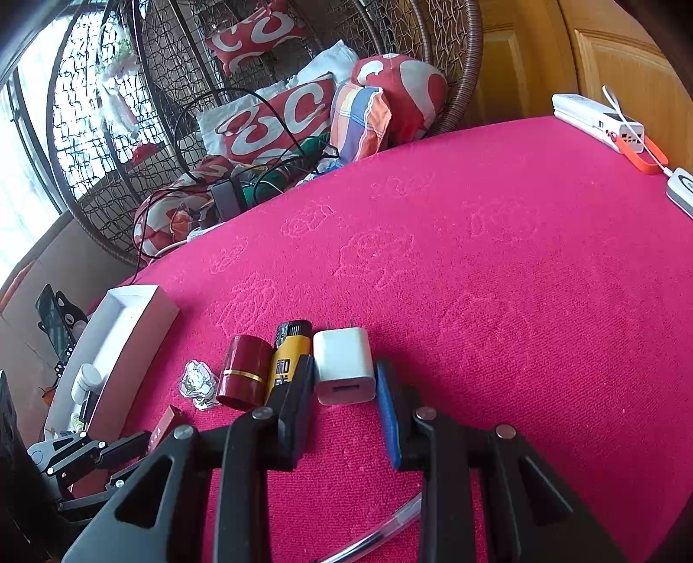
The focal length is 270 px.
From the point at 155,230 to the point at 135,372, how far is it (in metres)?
0.344

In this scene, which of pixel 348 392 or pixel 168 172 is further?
pixel 168 172

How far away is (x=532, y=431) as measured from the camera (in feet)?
0.264

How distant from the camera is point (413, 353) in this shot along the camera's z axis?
0.433 ft

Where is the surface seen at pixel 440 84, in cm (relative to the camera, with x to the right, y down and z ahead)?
(13.8, -29.6, 27.6)

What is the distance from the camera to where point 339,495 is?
9.6cm

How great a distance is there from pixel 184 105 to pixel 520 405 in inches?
42.98

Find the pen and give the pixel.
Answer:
(381, 528)

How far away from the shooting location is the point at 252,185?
429 millimetres

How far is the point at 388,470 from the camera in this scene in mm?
97

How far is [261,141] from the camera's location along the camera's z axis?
0.636 meters

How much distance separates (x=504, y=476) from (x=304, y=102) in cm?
81.9

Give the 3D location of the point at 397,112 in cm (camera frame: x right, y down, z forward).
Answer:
(6.7, -22.3, 27.2)

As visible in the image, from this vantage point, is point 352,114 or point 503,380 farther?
point 352,114

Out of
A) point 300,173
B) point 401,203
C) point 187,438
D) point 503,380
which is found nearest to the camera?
point 187,438

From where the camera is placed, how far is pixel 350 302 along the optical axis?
172 millimetres

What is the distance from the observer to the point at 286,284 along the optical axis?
21.1 centimetres

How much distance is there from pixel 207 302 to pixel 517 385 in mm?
264
